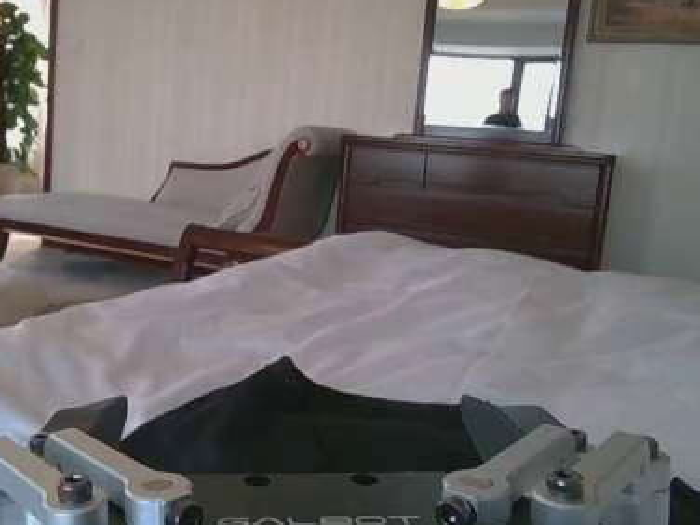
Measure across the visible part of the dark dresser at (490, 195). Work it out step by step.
Real size: about 109.1 cm
Endpoints: (340, 174), (606, 212)
Size in the image = sqrt((606 - 340)^2 + (212 - 174)^2) = 269 px
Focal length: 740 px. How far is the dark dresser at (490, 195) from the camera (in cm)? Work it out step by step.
Depth = focal length * real size / size in the image = 740 * 109.1 / 269 = 300.1 cm
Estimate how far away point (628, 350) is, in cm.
93.2
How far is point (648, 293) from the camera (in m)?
1.315
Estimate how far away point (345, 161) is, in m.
3.273
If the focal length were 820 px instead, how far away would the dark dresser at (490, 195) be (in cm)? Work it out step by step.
Depth = focal length * real size / size in the image = 820 * 109.1 / 269 = 332.6 cm
